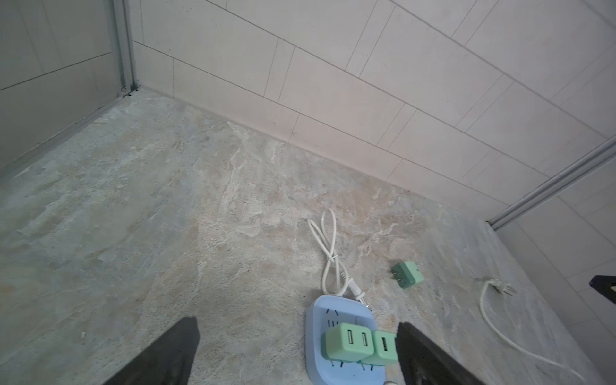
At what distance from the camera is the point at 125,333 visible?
22.0cm

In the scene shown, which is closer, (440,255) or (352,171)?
(440,255)

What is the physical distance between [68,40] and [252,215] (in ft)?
1.365

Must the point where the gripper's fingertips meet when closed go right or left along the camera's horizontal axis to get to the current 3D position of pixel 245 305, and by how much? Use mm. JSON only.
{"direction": "left", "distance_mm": 67}

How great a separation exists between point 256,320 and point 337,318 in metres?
0.106

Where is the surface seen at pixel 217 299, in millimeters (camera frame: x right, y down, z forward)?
(-101, 112, 274)

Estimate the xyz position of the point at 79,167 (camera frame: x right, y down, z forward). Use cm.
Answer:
(-31.9, -5.3, 31.5)

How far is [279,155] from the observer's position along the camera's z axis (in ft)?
1.729

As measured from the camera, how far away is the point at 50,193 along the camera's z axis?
27.7 centimetres

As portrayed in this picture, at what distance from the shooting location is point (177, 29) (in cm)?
45.1

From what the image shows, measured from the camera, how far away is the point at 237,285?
0.294 meters

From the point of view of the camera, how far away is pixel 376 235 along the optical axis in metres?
0.476

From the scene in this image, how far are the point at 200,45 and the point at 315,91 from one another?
0.880 ft

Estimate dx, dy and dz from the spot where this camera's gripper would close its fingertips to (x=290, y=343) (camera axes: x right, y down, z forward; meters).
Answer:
(-0.008, 0.113, 0.179)

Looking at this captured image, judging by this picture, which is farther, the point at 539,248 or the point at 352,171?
the point at 539,248

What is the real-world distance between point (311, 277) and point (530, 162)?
2.469 ft

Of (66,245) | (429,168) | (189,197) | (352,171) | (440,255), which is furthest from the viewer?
(429,168)

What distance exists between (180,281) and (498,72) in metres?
0.737

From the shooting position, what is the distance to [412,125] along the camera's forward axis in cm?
57.3

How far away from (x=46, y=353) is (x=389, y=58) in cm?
66.8

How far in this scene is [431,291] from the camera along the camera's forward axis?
43.1 cm

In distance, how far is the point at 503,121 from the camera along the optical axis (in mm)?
557

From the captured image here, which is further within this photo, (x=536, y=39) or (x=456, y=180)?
(x=456, y=180)

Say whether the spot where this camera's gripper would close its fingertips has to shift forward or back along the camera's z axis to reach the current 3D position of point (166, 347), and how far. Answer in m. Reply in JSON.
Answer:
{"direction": "back", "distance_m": 0.026}

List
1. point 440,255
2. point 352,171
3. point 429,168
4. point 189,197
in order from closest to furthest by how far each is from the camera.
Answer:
point 189,197 < point 440,255 < point 352,171 < point 429,168

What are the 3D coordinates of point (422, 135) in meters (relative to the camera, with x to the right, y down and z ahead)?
(0.343, -0.179, 0.590)

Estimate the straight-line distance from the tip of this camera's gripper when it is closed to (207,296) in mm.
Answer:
217
